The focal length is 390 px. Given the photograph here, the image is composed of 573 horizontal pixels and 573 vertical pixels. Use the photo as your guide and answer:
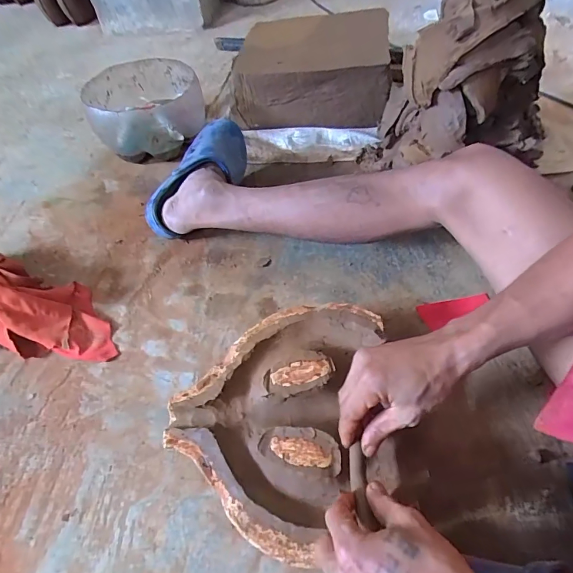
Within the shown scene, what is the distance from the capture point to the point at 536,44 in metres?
0.522

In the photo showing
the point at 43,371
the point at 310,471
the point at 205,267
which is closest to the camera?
the point at 310,471

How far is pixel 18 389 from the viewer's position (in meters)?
0.545

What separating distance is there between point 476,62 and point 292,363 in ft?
1.546

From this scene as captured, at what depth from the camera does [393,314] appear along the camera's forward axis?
1.895 feet

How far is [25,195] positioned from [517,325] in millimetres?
890

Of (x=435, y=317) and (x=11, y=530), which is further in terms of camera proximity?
(x=435, y=317)

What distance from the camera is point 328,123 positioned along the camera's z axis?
84.6cm

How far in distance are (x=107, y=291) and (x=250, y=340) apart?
28.1 centimetres

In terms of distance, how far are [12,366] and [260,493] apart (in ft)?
1.350

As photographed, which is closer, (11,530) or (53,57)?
(11,530)

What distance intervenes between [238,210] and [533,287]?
0.399 meters

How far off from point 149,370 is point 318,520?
0.297 m

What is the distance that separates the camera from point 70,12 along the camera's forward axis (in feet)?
4.631

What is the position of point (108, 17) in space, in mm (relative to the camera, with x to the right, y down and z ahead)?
(-580, -875, 1285)

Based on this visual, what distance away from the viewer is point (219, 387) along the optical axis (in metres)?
0.469

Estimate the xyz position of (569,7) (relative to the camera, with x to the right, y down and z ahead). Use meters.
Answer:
(0.791, -0.781, 1.104)

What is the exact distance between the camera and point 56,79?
44.51 inches

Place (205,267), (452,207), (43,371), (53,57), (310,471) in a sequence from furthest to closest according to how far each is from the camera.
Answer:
(53,57)
(205,267)
(43,371)
(452,207)
(310,471)

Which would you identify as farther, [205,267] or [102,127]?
[102,127]

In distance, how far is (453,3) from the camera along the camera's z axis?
0.509 metres

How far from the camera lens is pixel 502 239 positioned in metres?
0.449

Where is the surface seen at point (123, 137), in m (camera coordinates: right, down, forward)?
(-0.314, -0.287, 0.758)
